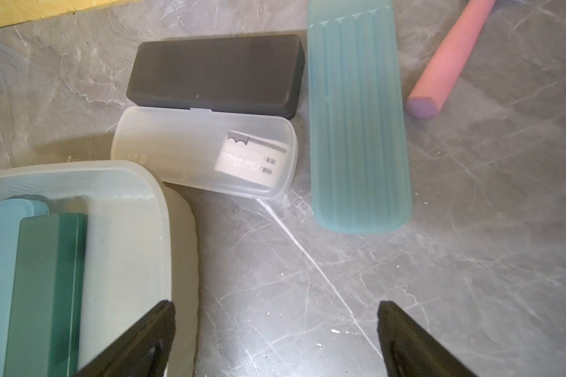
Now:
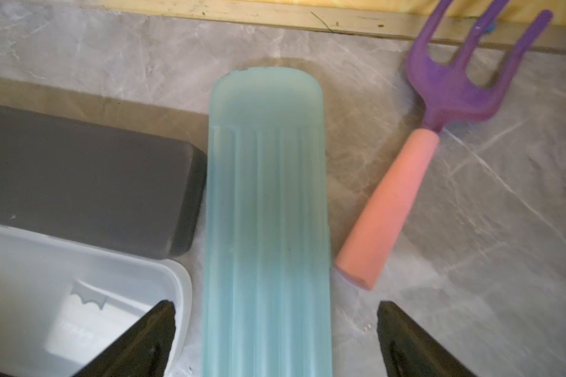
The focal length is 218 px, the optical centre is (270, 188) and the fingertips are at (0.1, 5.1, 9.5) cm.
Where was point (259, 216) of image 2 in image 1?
[346, 80]
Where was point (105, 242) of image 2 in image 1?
[245, 105]
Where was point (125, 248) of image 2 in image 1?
[257, 108]
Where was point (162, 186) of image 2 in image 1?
[280, 65]
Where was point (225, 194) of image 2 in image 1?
[320, 68]
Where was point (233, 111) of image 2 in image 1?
[323, 11]
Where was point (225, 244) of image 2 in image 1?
[322, 97]
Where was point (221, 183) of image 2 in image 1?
[318, 61]
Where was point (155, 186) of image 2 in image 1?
[276, 65]
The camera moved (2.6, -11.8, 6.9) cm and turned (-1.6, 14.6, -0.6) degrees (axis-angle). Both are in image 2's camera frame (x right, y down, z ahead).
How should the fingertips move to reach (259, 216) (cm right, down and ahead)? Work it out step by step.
Same point in image 1: (346, 80)
Lens distortion: small, but non-square pixels can throw off triangulation
Depth ≈ 14.5 cm
Right of the camera ≈ -0.7 cm
Down from the camera ≈ 1.7 cm
Offset = (right, down, depth) − fingertips = (-0.7, 1.7, 14.5) − (0.1, 5.1, 9.5) = (-0.8, -3.4, 5.0) cm
Between the fingers? no
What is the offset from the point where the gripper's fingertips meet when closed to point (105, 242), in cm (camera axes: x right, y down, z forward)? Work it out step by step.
Same point in image 1: (245, 105)
Lens distortion: small
Without the rotation = (245, 105) rotated by (1.6, -14.6, 0.6) degrees = (186, 92)
Disparity in y = 92 − 242 = -150 px
Pixels from centre = 92 − 188 = -96 px
Depth = (focal length × move down − pixels from centre × move ahead) ÷ disparity = (218 × (-11.8) − (-96) × 6.9) ÷ (-150) = (-2572.4 − (-662.4)) ÷ (-150) = -1910 ÷ (-150) = 12.7 cm
Right of the camera ≈ -9.7 cm
Down from the camera ≈ 2.9 cm
Offset = (right, down, depth) − fingertips = (-9.7, 2.9, 12.7) − (0.1, 5.1, 9.5) = (-9.8, -2.2, 3.2) cm
Between the fingers? no
